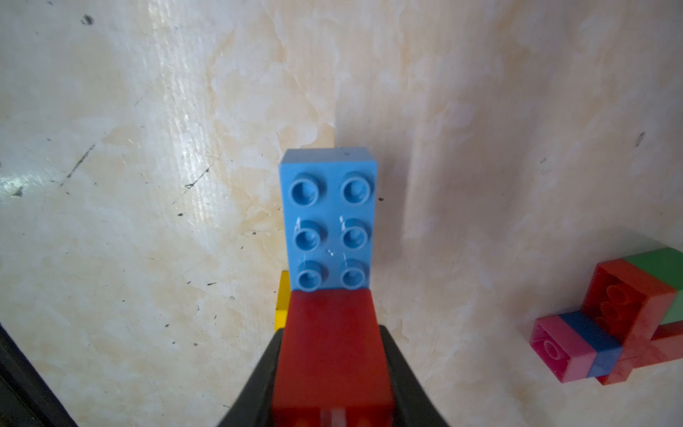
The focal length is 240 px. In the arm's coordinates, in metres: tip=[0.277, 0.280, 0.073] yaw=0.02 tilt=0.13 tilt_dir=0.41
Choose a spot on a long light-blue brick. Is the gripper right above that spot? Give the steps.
Long light-blue brick: pixel (329, 218)
Going straight down, the gripper lands at: (322, 244)
Error right in the image ≈ -0.001 m
Error up in the image ≈ 0.048 m
Image right, in the arm's axes = (cos(yaw), sin(yaw)) = (cos(0.02), sin(0.02)) = (1.000, 0.020)
Image up, in the arm's axes = (-sin(yaw), cos(yaw)) = (-0.020, 1.000)
Move = error right * image right + error up * image up = -0.001 * (1.000, 0.020) + 0.048 * (-0.020, 1.000) = (-0.002, 0.048) m
New position = tip + move = (0.277, 0.280) + (-0.002, 0.048) = (0.275, 0.328) m
Distance to move = sqrt((-0.002)^2 + 0.048^2) = 0.048 m
Lined up (within 0.02 m)? 0.048 >= 0.02, so no
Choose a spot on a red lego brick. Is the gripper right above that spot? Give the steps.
Red lego brick: pixel (331, 355)
Going straight down, the gripper lands at: (322, 244)
Error right in the image ≈ -0.004 m
Error up in the image ≈ 0.018 m, after correcting for the viewing angle (in raw pixels, the point is below the landing spot)
Image right, in the arm's axes = (cos(yaw), sin(yaw)) = (cos(0.02), sin(0.02)) = (1.000, 0.020)
Image up, in the arm's axes = (-sin(yaw), cos(yaw)) = (-0.020, 1.000)
Move = error right * image right + error up * image up = -0.004 * (1.000, 0.020) + 0.018 * (-0.020, 1.000) = (-0.004, 0.018) m
New position = tip + move = (0.277, 0.280) + (-0.004, 0.018) = (0.273, 0.298) m
Distance to move = sqrt((-0.004)^2 + 0.018^2) = 0.018 m
Lined up (within 0.02 m)? 0.018 < 0.02, so yes
